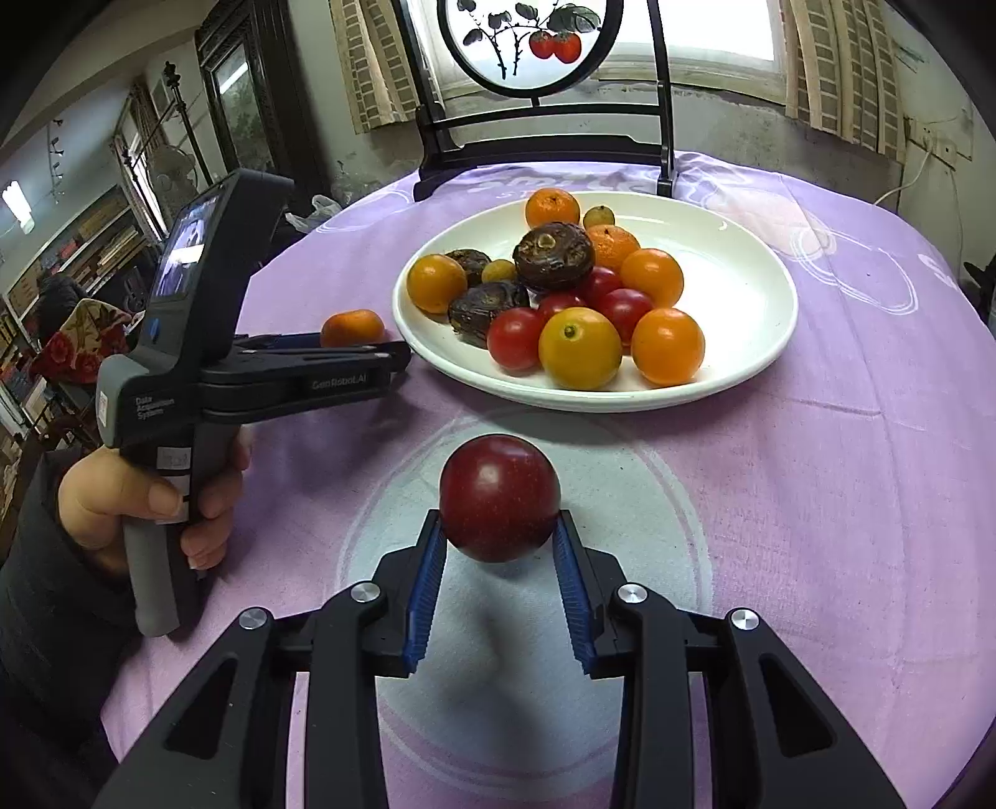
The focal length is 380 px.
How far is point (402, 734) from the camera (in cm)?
10.1
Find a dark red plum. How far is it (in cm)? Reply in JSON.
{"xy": [500, 498], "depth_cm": 10.1}
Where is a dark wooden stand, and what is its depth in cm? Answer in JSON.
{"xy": [542, 150], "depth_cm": 42.2}
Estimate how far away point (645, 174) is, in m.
0.40
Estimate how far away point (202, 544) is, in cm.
13.4
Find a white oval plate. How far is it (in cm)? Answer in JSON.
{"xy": [747, 299], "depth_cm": 19.9}
